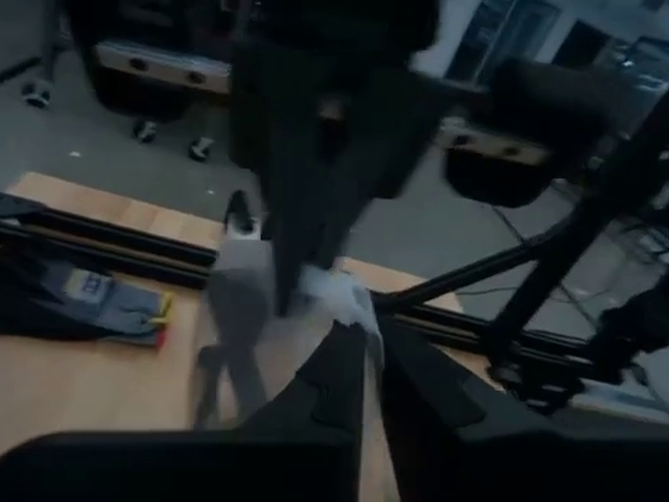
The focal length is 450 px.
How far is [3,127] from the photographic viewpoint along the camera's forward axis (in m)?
2.19

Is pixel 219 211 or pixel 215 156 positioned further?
pixel 215 156

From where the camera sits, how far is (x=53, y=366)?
0.43 m

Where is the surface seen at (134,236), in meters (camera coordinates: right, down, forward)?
(-0.272, -0.020, 0.610)

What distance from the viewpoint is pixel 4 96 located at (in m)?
2.44

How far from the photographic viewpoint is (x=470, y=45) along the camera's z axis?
5421 millimetres

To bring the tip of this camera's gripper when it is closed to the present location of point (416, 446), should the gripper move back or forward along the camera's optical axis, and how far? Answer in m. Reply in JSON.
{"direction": "back", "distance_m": 0.036}

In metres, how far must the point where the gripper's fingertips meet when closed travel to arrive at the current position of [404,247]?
2.68

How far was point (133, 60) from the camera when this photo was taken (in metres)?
0.16

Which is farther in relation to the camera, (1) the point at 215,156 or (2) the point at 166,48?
(1) the point at 215,156

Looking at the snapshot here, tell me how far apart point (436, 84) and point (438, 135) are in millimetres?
28

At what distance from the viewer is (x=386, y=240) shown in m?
2.74

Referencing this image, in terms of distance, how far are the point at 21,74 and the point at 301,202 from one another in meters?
3.43

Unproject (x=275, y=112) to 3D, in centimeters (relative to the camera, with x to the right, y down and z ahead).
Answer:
(-1.9, -4.3, 14.1)

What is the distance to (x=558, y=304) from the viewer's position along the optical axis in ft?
9.62

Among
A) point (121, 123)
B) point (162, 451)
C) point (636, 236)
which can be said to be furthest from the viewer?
point (636, 236)

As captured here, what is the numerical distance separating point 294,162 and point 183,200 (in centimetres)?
224.7

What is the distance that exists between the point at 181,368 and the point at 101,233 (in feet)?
0.77

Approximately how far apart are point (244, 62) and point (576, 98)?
4.44 inches

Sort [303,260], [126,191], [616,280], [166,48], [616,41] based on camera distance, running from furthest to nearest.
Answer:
[616,41] > [616,280] > [126,191] > [166,48] > [303,260]

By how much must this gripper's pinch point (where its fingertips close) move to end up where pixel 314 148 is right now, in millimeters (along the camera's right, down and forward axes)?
(-15, -52, 33)

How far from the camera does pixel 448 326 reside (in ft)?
2.39

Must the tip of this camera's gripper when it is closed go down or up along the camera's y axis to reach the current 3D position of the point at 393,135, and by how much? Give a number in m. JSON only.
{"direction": "up", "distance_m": 0.058}

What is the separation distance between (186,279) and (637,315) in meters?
0.71

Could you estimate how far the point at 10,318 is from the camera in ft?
1.45

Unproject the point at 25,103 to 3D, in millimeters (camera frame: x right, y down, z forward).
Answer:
(-1711, -814, 2464)
